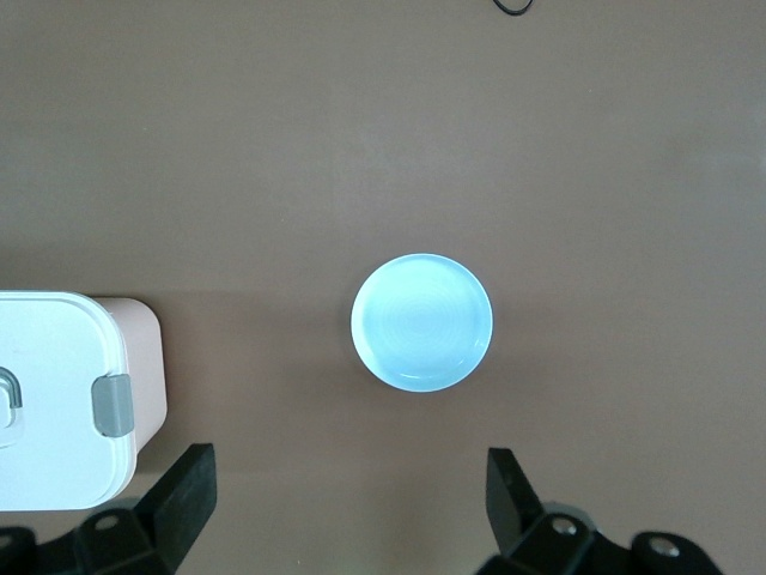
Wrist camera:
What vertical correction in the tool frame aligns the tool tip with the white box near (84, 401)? 3.7 inches down
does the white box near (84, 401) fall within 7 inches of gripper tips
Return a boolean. false
